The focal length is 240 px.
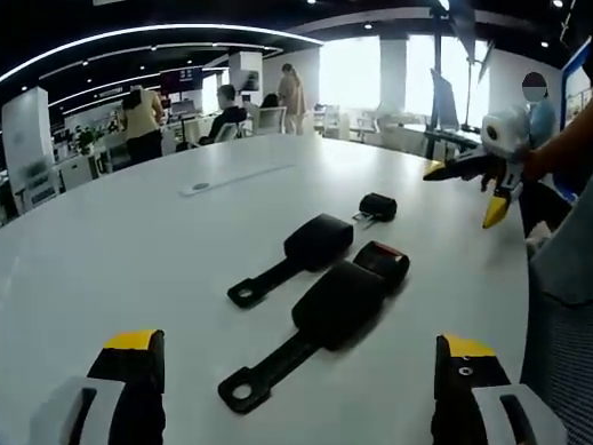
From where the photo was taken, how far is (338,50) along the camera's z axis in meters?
3.896

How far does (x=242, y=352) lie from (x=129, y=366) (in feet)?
0.362

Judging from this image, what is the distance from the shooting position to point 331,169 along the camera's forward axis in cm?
56.5

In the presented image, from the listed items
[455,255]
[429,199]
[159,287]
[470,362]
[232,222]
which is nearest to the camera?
[470,362]

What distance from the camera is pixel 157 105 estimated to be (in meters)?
1.758

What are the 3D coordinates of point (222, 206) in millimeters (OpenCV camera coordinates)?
(-123, -26, 386)

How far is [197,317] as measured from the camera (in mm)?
189

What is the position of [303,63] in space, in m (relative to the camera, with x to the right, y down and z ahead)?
(0.148, -3.502, 4.519)

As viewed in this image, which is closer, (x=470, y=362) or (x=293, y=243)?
(x=470, y=362)

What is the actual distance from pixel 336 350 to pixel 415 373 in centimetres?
6.5

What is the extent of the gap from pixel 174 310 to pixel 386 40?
4.746 m

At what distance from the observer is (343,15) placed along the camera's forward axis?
3.024 metres

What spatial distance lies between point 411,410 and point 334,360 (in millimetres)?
71

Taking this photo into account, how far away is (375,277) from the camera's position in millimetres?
190

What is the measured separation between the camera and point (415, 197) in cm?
42.1

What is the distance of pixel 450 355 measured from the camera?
7.4 cm

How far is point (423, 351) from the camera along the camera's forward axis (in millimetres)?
155

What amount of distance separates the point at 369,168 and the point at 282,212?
1.041ft

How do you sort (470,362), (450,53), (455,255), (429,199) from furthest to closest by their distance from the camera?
(450,53) > (429,199) > (455,255) > (470,362)

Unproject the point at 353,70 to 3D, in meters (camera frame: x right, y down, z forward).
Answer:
(1.088, -2.891, 3.868)

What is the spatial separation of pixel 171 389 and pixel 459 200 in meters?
0.535

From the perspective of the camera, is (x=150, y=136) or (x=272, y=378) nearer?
(x=272, y=378)
